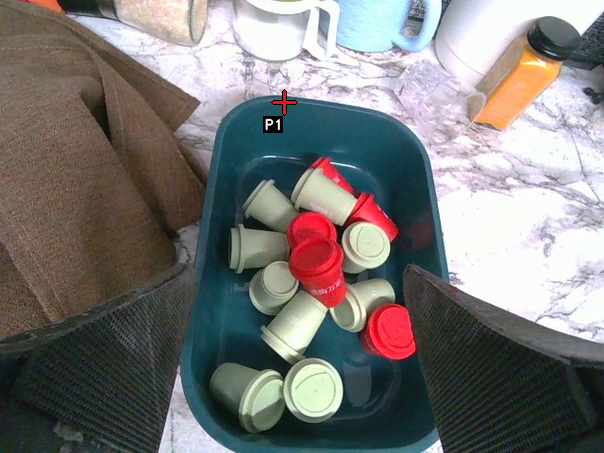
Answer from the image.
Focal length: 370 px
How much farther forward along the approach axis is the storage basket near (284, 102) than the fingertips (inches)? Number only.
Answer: 7.0
